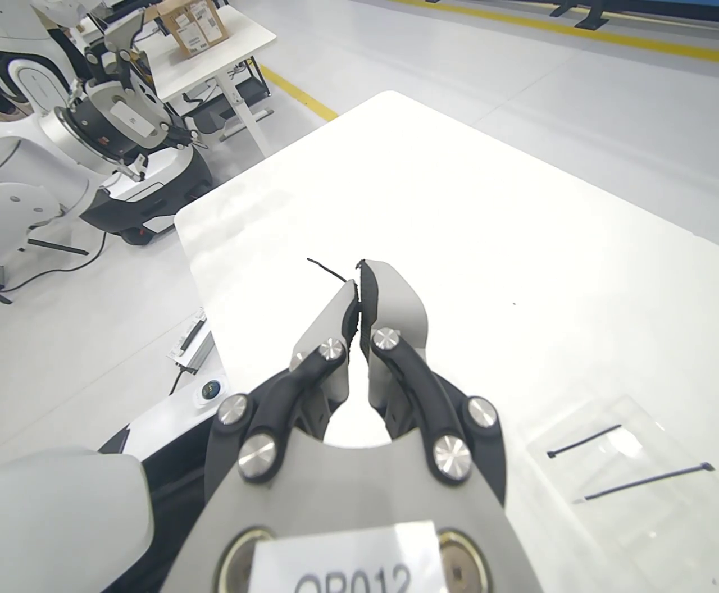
Operator: Can you estimate how far the point at <274, 252> is from the point at <283, 33>?
(1) 360 cm
(2) 181 cm
(3) 1428 cm
(4) 717 cm
Robot: 1
Operator: The point at <572, 247> to the point at <191, 195>, how far?
(1) 326 cm
(2) 192 cm
Robot: 2
Operator: Estimate the camera's range to the point at <191, 195>.
(1) 509 cm
(2) 158 cm
(3) 283 cm
(4) 914 cm
Robot: 2
Operator: What is the Euclidean distance between the point at <265, 180> and the point at <92, 355>?
(1) 74 cm
(2) 162 cm
(3) 34 cm
Robot: 2
Operator: distance from camera to the point at <283, 33>?
(1) 274 cm
(2) 505 cm
Robot: 1
